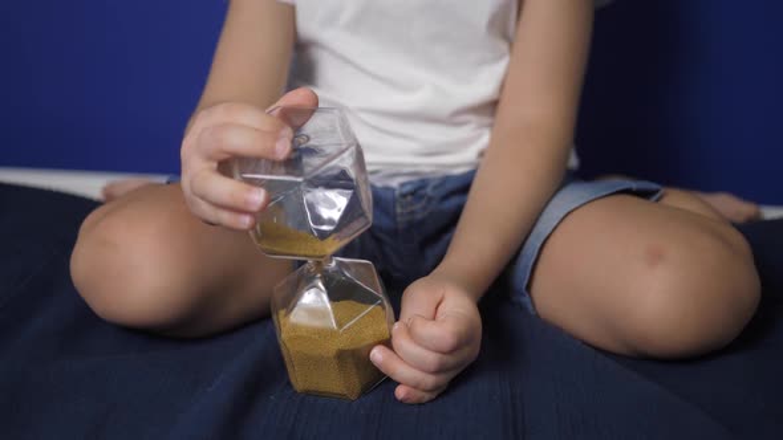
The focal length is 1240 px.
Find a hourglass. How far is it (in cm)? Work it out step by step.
Position in the image: (312, 235)
Edge pixels: (299, 108), (339, 396)
Size in pixels = √((339 − 299)² + (396 − 108)²) = 291 px
Physical size ≈ 14.5 cm
Distance from the camera = focal length × physical size ÷ size in pixels = 1240 × 14.5 ÷ 291 = 61.8 cm
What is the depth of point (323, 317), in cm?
63.3
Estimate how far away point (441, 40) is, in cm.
79.8
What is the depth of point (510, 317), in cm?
74.3
